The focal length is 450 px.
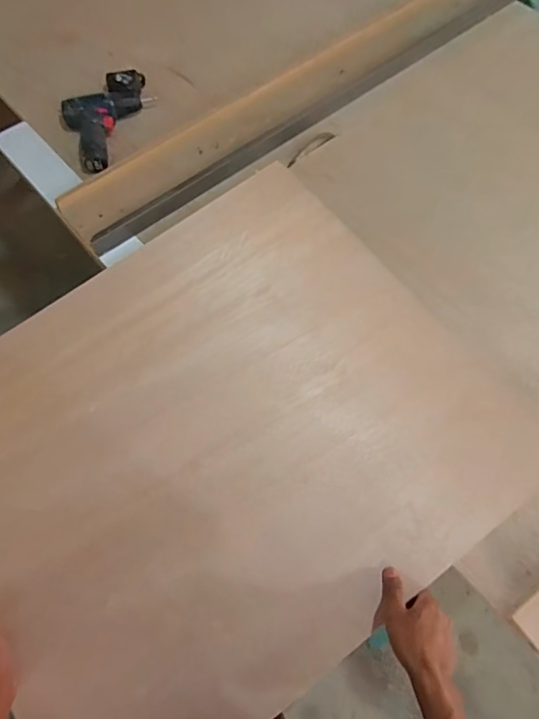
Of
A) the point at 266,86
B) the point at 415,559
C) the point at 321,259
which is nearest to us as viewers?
the point at 415,559

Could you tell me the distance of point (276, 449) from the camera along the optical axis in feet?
2.29

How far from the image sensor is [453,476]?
2.237ft

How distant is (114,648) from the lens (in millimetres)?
600

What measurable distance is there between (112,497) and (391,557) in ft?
1.38

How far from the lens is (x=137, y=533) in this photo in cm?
65.4

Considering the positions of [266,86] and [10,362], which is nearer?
[10,362]

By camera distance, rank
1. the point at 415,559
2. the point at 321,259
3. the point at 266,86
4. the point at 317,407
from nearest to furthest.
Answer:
the point at 415,559
the point at 317,407
the point at 321,259
the point at 266,86

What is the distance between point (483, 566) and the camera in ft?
2.11

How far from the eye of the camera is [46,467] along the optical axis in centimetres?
69.3

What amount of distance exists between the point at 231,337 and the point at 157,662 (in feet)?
1.61

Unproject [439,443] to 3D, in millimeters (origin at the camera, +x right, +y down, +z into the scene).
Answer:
(255, 128, 698)

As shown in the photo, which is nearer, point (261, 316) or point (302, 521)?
point (302, 521)

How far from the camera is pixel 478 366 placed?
760 mm

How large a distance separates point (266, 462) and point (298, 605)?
20.1 cm

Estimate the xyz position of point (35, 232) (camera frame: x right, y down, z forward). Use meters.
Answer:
(-0.957, -0.514, 1.804)

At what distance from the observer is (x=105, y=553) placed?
0.64m

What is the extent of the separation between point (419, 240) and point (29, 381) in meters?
0.83

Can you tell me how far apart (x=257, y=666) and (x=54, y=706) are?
0.919ft

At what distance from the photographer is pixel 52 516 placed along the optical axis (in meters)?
0.66

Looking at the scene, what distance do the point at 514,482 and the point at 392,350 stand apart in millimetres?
266

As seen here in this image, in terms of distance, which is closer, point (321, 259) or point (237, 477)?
point (237, 477)

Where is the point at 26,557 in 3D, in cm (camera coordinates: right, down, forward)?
(-36.3, 29.5, 64.0)
